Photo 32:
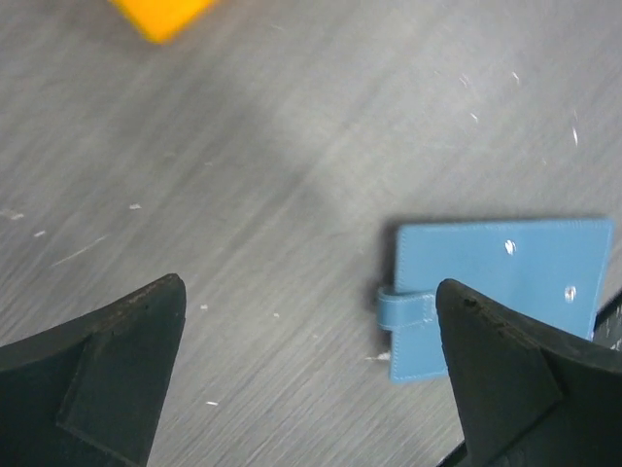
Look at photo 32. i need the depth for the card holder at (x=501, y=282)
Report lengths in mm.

Looks like 275 millimetres.

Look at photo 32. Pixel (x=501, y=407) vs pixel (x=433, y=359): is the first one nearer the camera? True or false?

true

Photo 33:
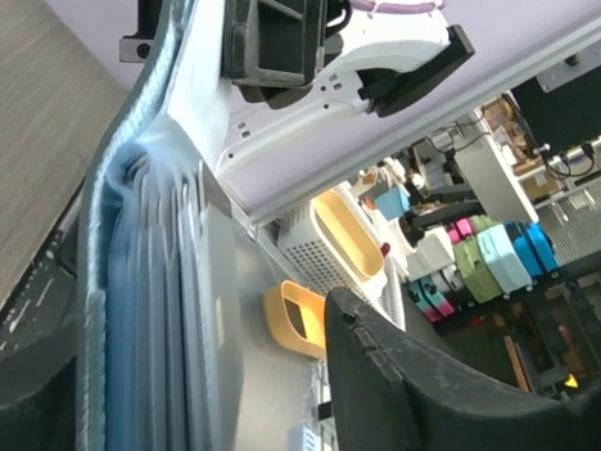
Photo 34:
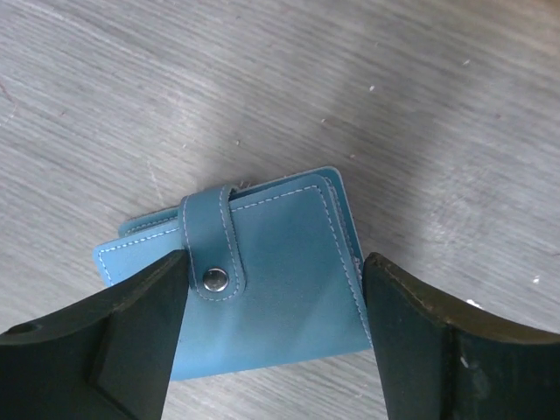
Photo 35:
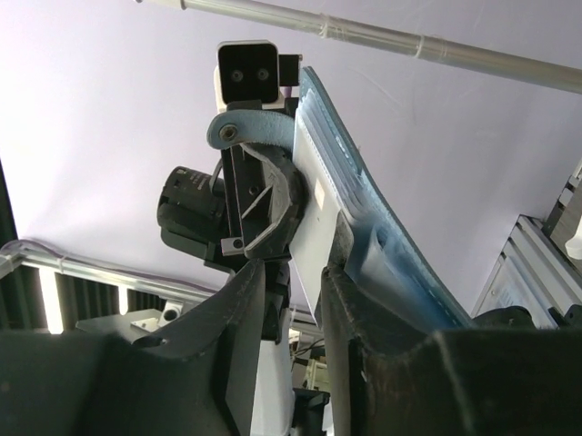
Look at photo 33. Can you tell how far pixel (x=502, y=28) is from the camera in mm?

I'd say 807 millimetres.

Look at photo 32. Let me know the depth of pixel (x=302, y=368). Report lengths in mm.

It's 279 millimetres away.

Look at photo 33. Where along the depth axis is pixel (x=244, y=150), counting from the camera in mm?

Pixel (x=244, y=150) sits about 587 millimetres away.

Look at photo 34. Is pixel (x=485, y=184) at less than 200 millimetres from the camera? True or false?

true

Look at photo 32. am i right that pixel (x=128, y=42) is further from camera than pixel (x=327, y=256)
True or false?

false

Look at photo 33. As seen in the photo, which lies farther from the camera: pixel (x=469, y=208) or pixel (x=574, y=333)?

Pixel (x=574, y=333) is the farther one.

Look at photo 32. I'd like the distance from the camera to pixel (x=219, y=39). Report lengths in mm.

It's about 226 millimetres away.

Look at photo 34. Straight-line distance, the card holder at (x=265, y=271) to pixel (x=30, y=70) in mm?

134 millimetres or so.

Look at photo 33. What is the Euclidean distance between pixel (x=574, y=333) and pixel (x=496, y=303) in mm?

Around 704 millimetres.

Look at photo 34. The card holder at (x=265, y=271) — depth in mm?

142 millimetres or so.

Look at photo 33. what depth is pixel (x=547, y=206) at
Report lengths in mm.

Roughly 5718 millimetres from the viewpoint.

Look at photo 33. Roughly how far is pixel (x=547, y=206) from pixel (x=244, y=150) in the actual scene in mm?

5698 millimetres or so.

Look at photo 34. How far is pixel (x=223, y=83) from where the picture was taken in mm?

149 millimetres from the camera.

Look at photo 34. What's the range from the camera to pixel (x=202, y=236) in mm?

Its depth is about 142 millimetres.

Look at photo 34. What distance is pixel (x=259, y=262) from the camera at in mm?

It's 142 millimetres away.

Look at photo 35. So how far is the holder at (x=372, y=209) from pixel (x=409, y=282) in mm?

27 millimetres or so.

